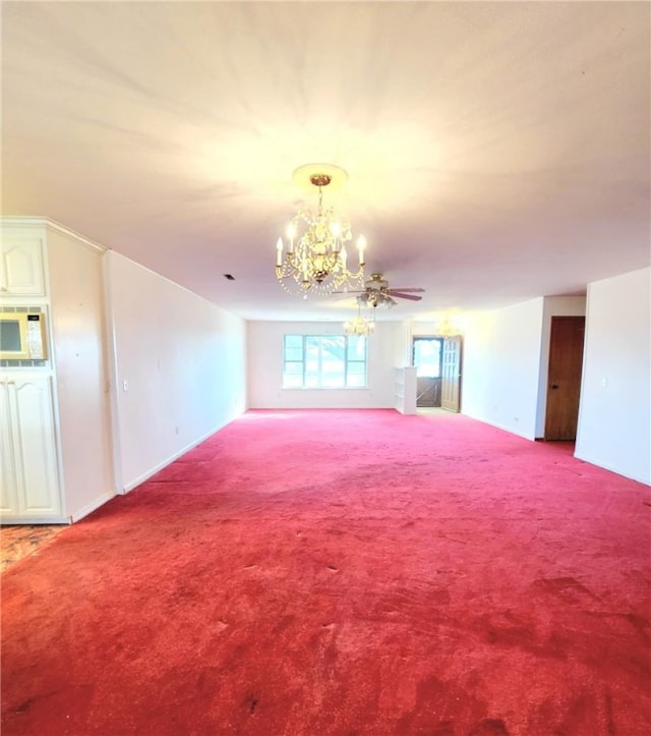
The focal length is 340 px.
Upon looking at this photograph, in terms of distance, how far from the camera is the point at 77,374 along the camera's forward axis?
2922 mm

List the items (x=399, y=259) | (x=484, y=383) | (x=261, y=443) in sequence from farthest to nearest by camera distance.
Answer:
(x=484, y=383)
(x=261, y=443)
(x=399, y=259)

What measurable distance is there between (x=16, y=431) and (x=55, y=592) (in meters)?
1.35

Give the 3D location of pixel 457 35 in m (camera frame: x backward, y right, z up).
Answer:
(-1.07, 0.41, 1.04)

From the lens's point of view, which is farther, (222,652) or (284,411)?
(284,411)

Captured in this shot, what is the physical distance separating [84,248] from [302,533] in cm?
305

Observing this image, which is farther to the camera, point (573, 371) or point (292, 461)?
point (573, 371)

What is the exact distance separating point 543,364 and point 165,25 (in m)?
6.23

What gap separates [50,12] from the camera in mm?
1014

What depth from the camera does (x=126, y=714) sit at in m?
1.30

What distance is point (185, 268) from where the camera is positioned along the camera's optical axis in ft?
12.6

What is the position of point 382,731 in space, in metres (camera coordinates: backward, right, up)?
(-1.25, 0.21, -1.33)

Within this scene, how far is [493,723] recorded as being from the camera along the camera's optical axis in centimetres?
129

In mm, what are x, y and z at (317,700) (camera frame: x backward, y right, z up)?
(-1366, -31, -1331)

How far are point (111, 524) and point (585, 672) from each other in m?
3.17

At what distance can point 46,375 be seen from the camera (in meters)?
2.67

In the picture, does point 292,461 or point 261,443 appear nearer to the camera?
point 292,461

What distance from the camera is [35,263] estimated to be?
260 centimetres

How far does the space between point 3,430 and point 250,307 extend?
452 cm

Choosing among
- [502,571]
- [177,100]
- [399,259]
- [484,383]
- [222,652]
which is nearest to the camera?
[177,100]

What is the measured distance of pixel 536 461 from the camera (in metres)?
4.52

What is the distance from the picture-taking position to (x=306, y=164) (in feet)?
5.76

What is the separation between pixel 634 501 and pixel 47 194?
538 cm
